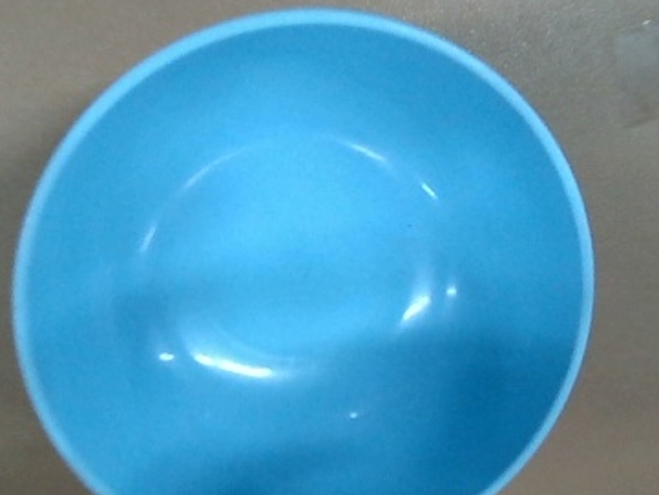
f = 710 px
Question: Depth to the point at (x=167, y=247), please.
Answer: 18.8 cm

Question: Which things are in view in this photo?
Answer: A blue bowl on a grey-brown surface

Question: Guess how far the blue bowl @ (x=300, y=287) is from the lens.
Answer: 20.3 cm

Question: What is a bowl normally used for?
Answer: A bowl is normally used for holding food or liquids.

Question: Between the point at (x=236, y=349) and the point at (x=101, y=287), what's closest to the camera?
Answer: the point at (x=101, y=287)

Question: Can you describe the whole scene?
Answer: A round, empty blue bowl is seen from above on a plain grey-brown surface. Its shiny inside shows several bright reflections, and its bottom edge is cut off by the frame.

Question: The point at (x=103, y=371) or the point at (x=583, y=110): which one is farther away from the camera?
Answer: the point at (x=583, y=110)

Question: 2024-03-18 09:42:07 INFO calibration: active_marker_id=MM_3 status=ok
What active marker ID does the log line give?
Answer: MM_3

